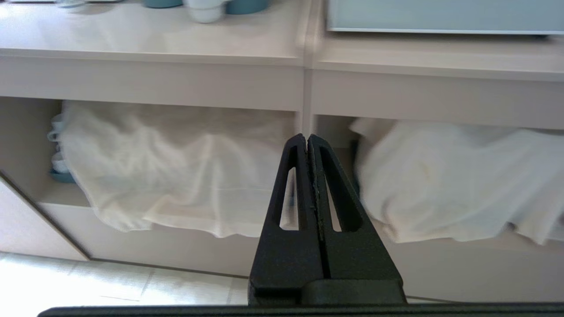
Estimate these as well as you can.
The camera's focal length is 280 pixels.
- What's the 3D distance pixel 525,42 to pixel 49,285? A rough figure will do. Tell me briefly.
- Estimated: 1.60 m.
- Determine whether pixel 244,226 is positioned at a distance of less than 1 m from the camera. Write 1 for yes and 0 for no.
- 1
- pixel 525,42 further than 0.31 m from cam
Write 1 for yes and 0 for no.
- 1
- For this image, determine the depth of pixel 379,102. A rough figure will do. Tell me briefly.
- Looks like 0.48 m.
